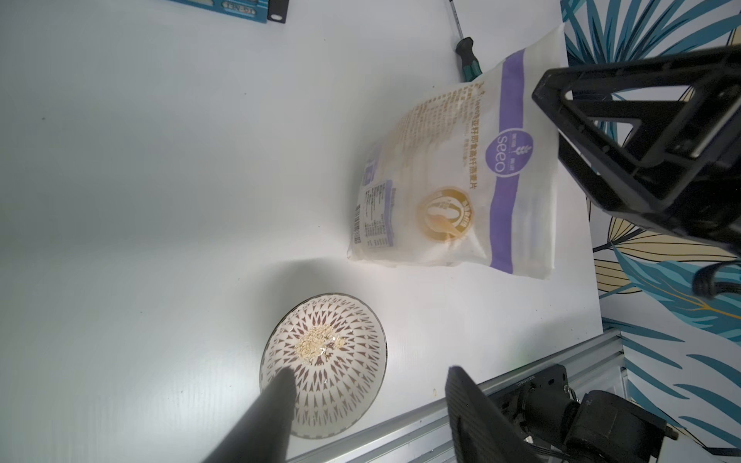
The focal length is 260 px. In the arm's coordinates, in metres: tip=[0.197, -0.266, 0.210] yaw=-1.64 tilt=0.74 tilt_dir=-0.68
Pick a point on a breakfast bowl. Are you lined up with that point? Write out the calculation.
Breakfast bowl: pixel (361, 373)
Where the gripper would land, going straight down: (291, 311)
Gap right in the picture ≈ 0.074 m
Gap up in the picture ≈ -0.065 m
Picture right, in the arm's axes = (cos(yaw), sin(yaw)) = (cos(-1.64), sin(-1.64)) = (-0.069, -0.998)
Picture up, in the arm's axes = (-sin(yaw), cos(yaw)) = (0.998, -0.069)
Move = gap right × picture right + gap up × picture up = 0.074 × (-0.069, -0.998) + (-0.065) × (0.998, -0.069) = (-0.070, -0.069) m
Goal = tip + move = (0.197, -0.266) + (-0.070, -0.069) = (0.127, -0.335) m
Length of the move = √((-0.070)² + (-0.069)²) = 0.098 m
Lined up (within 0.02 m)? 0.098 ≥ 0.02, so no
